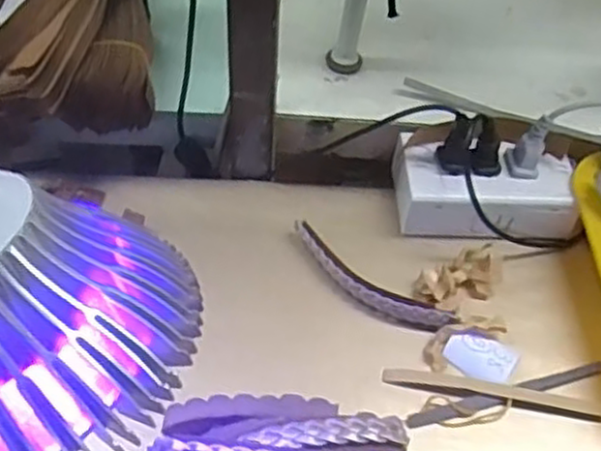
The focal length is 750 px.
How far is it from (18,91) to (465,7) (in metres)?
0.372

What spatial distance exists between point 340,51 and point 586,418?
0.311 m

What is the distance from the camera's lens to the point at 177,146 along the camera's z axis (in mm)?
552

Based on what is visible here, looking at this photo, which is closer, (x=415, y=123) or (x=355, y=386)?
(x=355, y=386)

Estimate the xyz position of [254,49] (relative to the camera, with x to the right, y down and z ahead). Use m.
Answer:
(-0.029, -0.108, 0.461)

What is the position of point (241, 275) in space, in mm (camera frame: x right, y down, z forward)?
(-39, 33, 489)

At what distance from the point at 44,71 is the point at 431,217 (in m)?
0.272

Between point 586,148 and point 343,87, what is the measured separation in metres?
0.182

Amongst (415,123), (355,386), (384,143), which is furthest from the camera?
(384,143)

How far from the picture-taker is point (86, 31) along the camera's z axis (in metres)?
0.510

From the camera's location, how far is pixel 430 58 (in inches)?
23.23

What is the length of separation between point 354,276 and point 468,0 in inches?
11.74

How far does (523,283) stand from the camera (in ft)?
1.651

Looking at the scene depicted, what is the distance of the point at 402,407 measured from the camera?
0.440 meters

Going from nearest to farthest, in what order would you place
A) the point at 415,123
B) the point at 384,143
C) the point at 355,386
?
the point at 355,386 → the point at 415,123 → the point at 384,143

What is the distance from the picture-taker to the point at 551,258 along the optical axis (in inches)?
20.40

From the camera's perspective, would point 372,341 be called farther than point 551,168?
No

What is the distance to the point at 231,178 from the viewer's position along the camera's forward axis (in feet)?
1.821

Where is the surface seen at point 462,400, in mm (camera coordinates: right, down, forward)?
(96, 104, 443)

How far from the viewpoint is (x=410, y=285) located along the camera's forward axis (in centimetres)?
49.7

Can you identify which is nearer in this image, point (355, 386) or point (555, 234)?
point (355, 386)

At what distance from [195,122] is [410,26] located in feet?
0.643

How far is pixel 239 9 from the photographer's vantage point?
0.438 m
